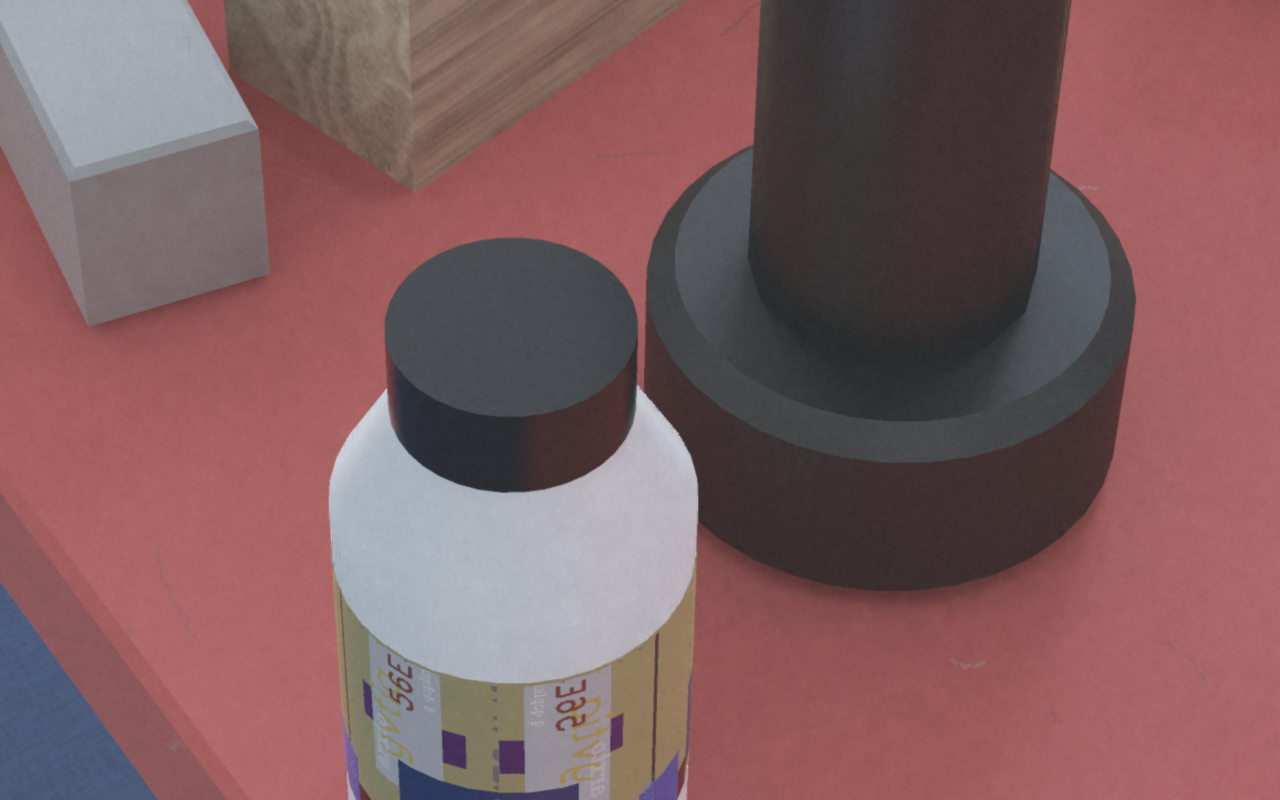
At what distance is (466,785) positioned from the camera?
1.525ft

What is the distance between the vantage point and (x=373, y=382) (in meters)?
0.563

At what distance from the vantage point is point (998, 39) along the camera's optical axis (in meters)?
0.478

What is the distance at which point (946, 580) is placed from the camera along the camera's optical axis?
530mm

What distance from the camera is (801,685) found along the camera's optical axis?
523 millimetres

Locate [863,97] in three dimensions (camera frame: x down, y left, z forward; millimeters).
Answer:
(-40, -29, 484)

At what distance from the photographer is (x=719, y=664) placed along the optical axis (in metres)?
0.525

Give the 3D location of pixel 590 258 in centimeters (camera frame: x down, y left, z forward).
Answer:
(-1.7, 0.6, 44.5)

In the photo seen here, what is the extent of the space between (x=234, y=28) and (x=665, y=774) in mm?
179

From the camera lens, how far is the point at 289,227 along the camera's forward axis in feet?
1.923

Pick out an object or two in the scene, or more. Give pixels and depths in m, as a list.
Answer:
- bottle [514,544]: 0.439 m

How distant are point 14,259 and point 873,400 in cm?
14.8

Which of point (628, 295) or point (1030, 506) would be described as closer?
point (628, 295)

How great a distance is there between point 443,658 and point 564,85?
18.2 cm

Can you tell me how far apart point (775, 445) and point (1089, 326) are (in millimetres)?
49

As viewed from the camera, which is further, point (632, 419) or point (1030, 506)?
point (1030, 506)

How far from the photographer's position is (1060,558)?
0.540 metres

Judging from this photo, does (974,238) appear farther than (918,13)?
Yes
